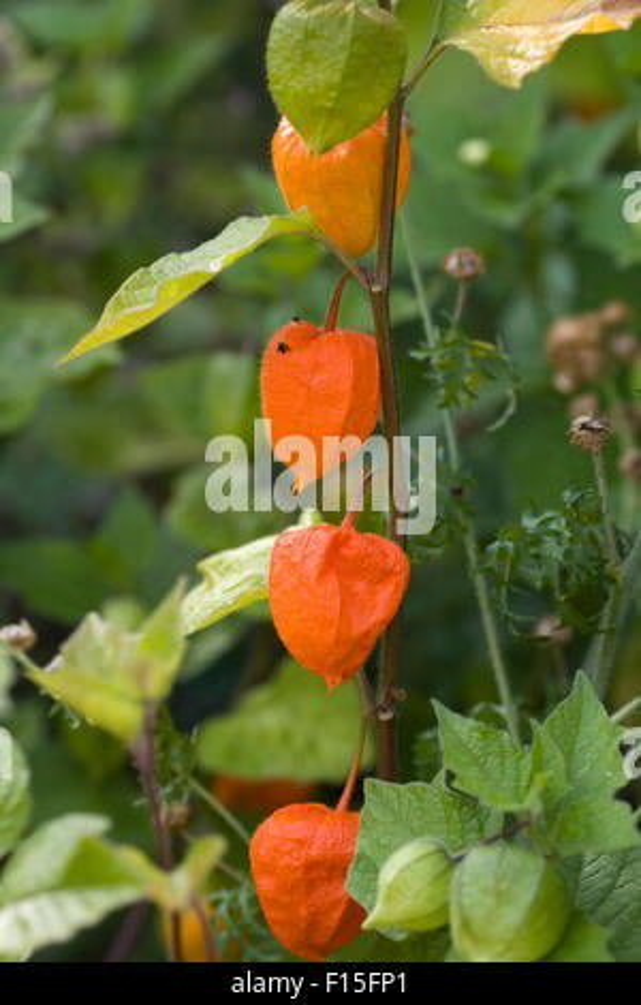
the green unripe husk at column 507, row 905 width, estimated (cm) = 3.6
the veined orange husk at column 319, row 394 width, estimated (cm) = 3.7
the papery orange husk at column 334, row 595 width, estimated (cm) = 4.0
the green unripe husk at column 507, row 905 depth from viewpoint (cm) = 52.8
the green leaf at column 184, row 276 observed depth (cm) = 54.8
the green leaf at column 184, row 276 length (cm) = 8.5
